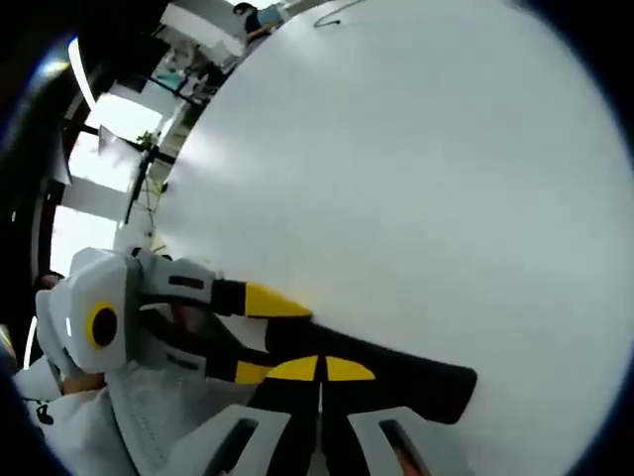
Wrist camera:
<question>So how far away from us is the white table seen at (416, 178) in this picture in mm? Tell me briefly.</question>
<answer>Depth: 131 millimetres.</answer>
<question>So how far away from us is the remote seen at (416, 377) in this picture in mm? Tell me briefly.</question>
<answer>Depth: 99 millimetres.</answer>
<question>So how far away from us is the spot at (226, 252) in this picture in mm? Tell me briefly.</question>
<answer>Depth: 232 millimetres.</answer>
<question>So how far away from us is the spot at (365, 153) in this picture in mm? Tell me briefly.</question>
<answer>Depth: 158 millimetres.</answer>
<question>So how far away from us is the spot at (374, 114) in this picture in mm? Tell me briefly.</question>
<answer>Depth: 158 millimetres.</answer>
<question>So how far away from us is the spot at (473, 372) in this picture in mm? Tell me briefly.</question>
<answer>Depth: 83 millimetres.</answer>
<question>What depth does the camera see the spot at (206, 125) at in mm? Tell me briefly.</question>
<answer>Roughly 436 millimetres from the viewpoint.</answer>
